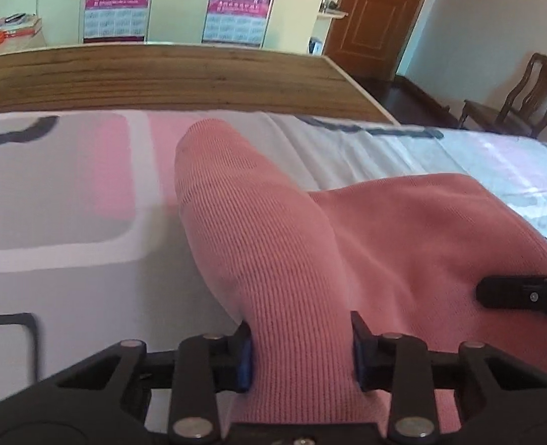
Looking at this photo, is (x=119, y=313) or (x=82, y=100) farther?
(x=82, y=100)

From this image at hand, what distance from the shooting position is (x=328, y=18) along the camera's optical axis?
2585 millimetres

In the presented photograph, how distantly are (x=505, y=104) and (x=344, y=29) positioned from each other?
1451mm

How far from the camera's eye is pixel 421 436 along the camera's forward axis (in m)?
0.054

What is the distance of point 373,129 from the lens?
0.494 m

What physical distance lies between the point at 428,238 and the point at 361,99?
4.901 ft

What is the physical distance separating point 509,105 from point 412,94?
111.5 cm

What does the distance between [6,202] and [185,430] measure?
31.6 cm

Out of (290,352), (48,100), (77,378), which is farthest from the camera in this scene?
(48,100)

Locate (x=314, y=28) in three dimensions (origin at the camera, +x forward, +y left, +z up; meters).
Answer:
(2.601, -0.293, 1.502)

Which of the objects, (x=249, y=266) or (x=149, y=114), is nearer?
(x=249, y=266)

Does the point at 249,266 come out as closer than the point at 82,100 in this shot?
Yes

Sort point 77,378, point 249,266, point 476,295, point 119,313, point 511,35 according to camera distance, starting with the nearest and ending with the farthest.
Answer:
1. point 77,378
2. point 249,266
3. point 476,295
4. point 119,313
5. point 511,35

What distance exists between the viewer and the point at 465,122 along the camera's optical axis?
2.488 meters

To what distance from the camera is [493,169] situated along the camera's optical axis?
0.503 m

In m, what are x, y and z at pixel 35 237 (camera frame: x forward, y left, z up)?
(0.257, 0.192, -0.011)

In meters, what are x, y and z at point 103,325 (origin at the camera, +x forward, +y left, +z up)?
(0.222, 0.113, -0.067)

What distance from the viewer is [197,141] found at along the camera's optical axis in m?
0.211

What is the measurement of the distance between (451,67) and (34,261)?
10.659 feet

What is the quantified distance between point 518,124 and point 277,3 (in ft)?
5.989

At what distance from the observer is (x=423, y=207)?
227mm

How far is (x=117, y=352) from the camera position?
0.089 metres

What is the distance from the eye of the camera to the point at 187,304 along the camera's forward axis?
249 mm
